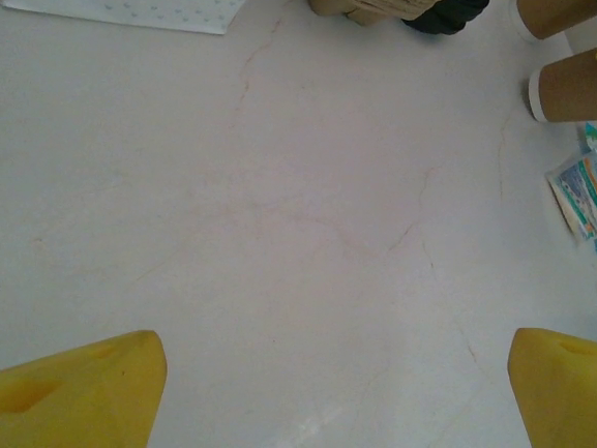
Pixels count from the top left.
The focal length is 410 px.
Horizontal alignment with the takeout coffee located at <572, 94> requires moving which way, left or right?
right
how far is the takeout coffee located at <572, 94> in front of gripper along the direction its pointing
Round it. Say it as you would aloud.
thirty-six centimetres
